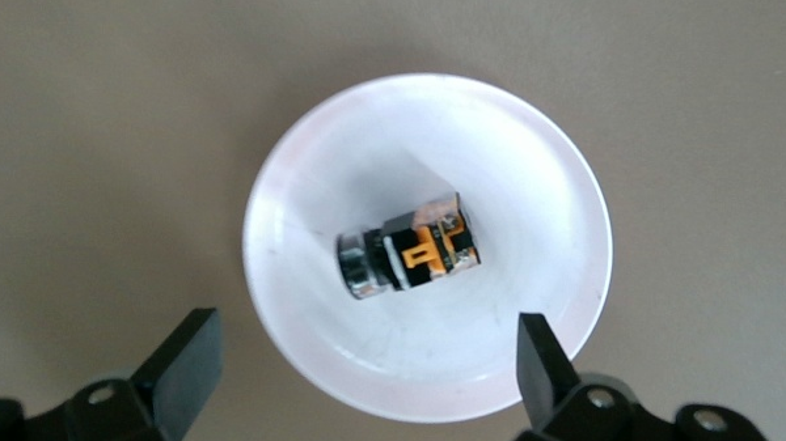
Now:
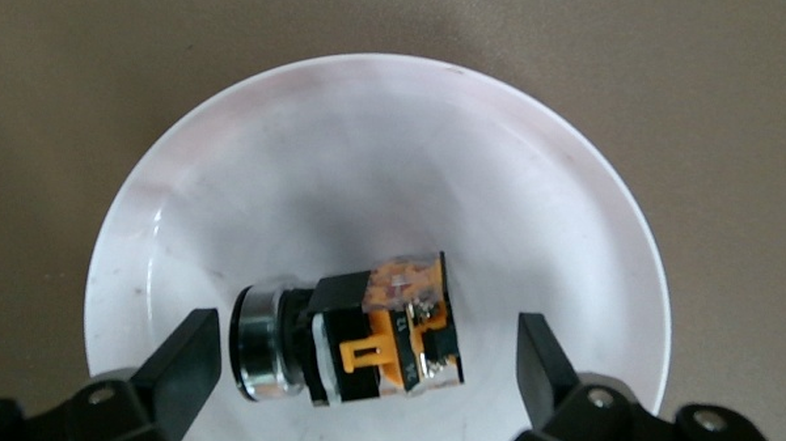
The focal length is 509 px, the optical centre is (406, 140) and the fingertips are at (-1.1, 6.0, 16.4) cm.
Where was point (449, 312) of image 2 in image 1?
[464, 223]
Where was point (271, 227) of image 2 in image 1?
[346, 196]
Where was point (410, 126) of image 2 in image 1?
[423, 117]
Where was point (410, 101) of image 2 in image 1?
[420, 101]
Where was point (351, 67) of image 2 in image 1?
[379, 87]
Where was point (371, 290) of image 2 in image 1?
[416, 219]
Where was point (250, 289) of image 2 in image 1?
[343, 235]
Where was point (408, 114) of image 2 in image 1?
[420, 109]
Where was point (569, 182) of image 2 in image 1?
[529, 134]
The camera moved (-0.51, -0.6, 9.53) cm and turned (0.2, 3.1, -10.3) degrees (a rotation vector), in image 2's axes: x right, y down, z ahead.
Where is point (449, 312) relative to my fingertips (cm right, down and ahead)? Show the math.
Match in image 1: (464, 223)
Lens distortion: small
Without the rotation = (464, 223) rotated by (-0.2, -3.1, 10.3) degrees = (421, 231)
Parallax in y = 231 − 312 = -81 px
Pixels from centre = 231 − 140 = 91 px
Depth = (focal length × move down − pixels from centre × move ahead) ÷ parallax = (509 × (-0.6) − 91 × 9.53) ÷ (-81) = (-305.4 − 867.23) ÷ (-81) = -1172.63 ÷ (-81) = 14.5 cm
Right of the camera = (x − centre x) × depth ÷ focal length = (449 − 406) × 14.5 ÷ 509 = 1.2 cm
Down from the camera = (y − centre y) × depth ÷ focal length = (312 − 140) × 14.5 ÷ 509 = 4.9 cm
From the fingertips = (right, down, depth) − fingertips = (1.2, 4.9, 14.5) − (-1.1, 6.0, 16.4) = (2.3, -1.1, -1.9) cm
If I closed now, would that point be between the fingertips? maybe
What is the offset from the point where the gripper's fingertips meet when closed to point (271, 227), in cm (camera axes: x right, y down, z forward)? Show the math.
Match in image 1: (346, 196)
Lens distortion: small
Without the rotation = (346, 196) rotated by (-0.2, -3.1, 10.3) degrees = (309, 184)
Parallax in y = 184 − 227 = -43 px
Pixels from centre = 184 − 140 = 44 px
Depth = (focal length × move down − pixels from centre × move ahead) ÷ parallax = (509 × (-0.6) − 44 × 9.53) ÷ (-43) = (-305.4 − 419.32) ÷ (-43) = -724.72 ÷ (-43) = 16.9 cm
Right of the camera = (x − centre x) × depth ÷ focal length = (271 − 406) × 16.9 ÷ 509 = -4.5 cm
Down from the camera = (y − centre y) × depth ÷ focal length = (227 − 140) × 16.9 ÷ 509 = 2.9 cm
From the fingertips = (right, down, depth) − fingertips = (-4.5, 2.9, 16.9) − (-1.1, 6.0, 16.4) = (-3.4, -3.1, 0.5) cm
If I closed now, would that point be between the fingertips? no
